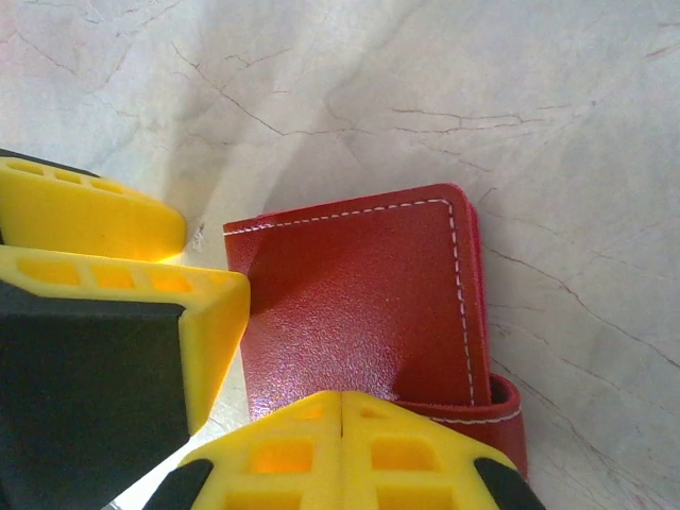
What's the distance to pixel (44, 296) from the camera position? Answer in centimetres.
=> 7.2 centimetres
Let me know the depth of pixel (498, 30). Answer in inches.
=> 3.5 inches
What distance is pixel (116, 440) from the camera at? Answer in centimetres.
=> 8.4 centimetres
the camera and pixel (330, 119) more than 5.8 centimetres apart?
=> yes
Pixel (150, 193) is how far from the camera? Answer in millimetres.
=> 166 millimetres
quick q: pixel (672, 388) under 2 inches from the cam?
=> no
